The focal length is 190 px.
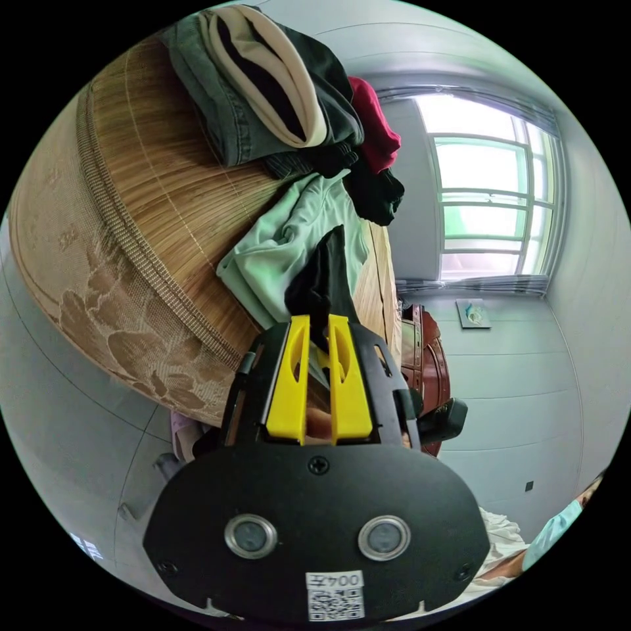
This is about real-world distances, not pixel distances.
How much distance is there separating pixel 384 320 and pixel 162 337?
59.10 inches

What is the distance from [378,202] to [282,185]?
561 millimetres

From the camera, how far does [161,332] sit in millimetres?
147

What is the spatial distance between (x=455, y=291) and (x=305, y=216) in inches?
163.46

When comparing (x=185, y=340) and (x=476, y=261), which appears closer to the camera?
(x=185, y=340)

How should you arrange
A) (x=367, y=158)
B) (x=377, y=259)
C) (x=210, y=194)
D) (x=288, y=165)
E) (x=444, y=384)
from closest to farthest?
1. (x=210, y=194)
2. (x=288, y=165)
3. (x=367, y=158)
4. (x=377, y=259)
5. (x=444, y=384)

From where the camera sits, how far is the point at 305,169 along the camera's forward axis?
25.5 centimetres

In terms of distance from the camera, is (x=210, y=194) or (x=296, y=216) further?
(x=296, y=216)

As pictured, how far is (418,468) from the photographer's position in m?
0.043

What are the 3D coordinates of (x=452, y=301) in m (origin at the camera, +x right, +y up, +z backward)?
(2.824, 0.421, -3.259)

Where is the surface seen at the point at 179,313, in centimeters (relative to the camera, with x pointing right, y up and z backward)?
(-12.6, 0.7, -14.2)

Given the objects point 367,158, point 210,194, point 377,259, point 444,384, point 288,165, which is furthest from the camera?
point 444,384

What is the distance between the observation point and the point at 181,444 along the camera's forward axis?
0.651 metres

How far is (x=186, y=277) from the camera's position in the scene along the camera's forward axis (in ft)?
0.481

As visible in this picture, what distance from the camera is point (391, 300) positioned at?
6.637ft

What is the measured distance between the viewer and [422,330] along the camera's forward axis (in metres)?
2.918

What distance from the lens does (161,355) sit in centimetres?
15.8

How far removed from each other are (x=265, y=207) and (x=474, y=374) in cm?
345.8

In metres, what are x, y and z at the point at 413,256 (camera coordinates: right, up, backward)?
(1.815, 1.234, -3.096)

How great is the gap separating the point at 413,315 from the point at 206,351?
3.469m

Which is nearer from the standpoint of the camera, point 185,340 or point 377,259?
point 185,340

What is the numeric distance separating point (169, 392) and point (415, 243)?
12.027 ft

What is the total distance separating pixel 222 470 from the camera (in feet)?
0.139
